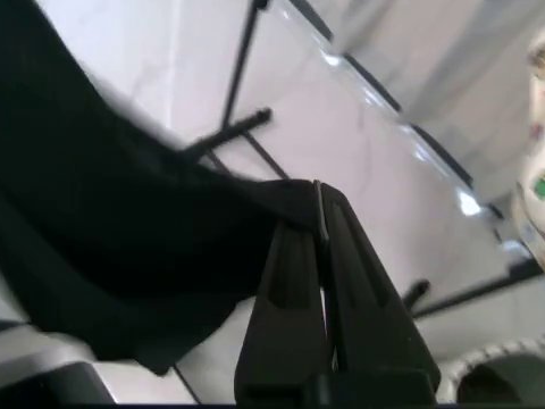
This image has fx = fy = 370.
Query: Depth to the surface at column 481, row 389, please.
1. 59 cm
2. 86 cm
Result: 2
Query: What distance separates the surface at column 318, row 33 from the surface at column 450, row 25?
1. 109 cm
2. 52 cm
3. 227 cm
4. 475 cm
Result: 2
Query: How far is the surface at column 414, row 199 from me, looking through this camera?
1. 299 cm
2. 192 cm
3. 123 cm
4. 79 cm
Result: 3
Query: Tell me the distance from the viewpoint to the surface at column 451, row 323.
1. 52 cm
2. 26 cm
3. 105 cm
Result: 3
